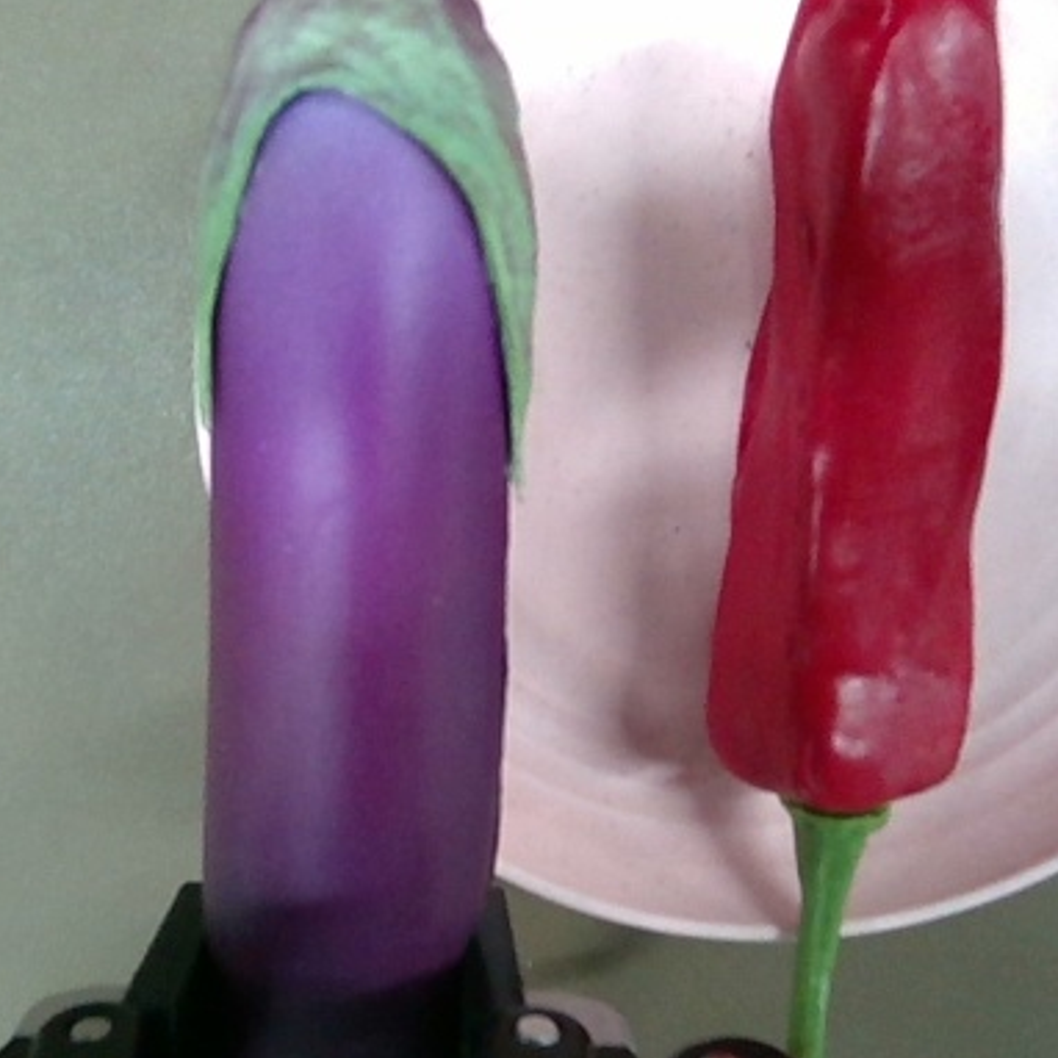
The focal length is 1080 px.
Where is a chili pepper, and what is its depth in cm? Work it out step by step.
Location: (873, 436)
Endpoints: (738, 473), (978, 495)
Size in pixels = sqrt((978 - 738)^2 + (495 - 473)^2) = 241 px
Actual size: about 3.7 cm
Distance = focal length * actual size / size in pixels = 1080 * 3.7 / 241 = 16.6 cm
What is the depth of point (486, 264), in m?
0.107
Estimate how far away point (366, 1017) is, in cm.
12.2
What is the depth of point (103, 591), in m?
0.216
